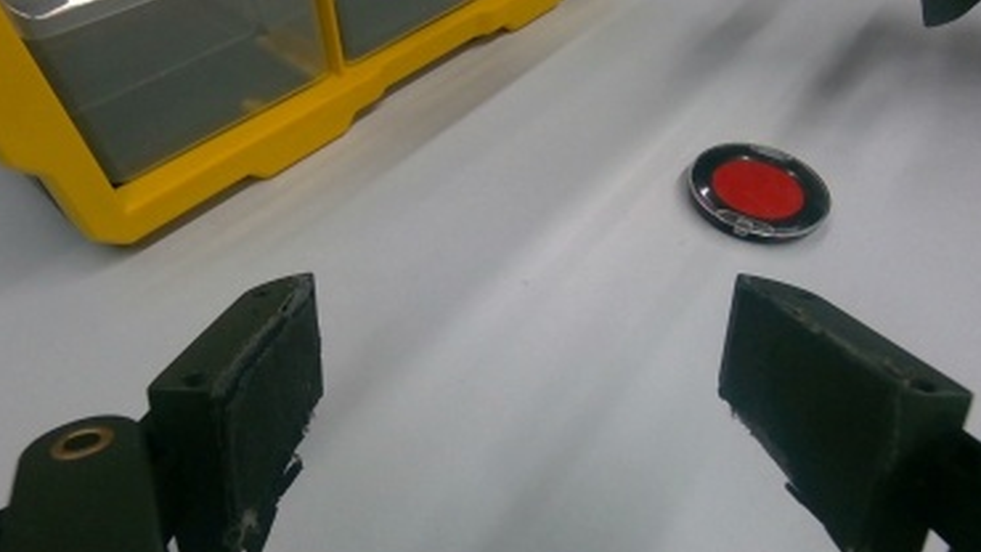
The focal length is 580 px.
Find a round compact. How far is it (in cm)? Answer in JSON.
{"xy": [759, 192], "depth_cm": 26.2}
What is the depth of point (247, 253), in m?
0.25
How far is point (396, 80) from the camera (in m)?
0.33
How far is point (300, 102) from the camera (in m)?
0.28
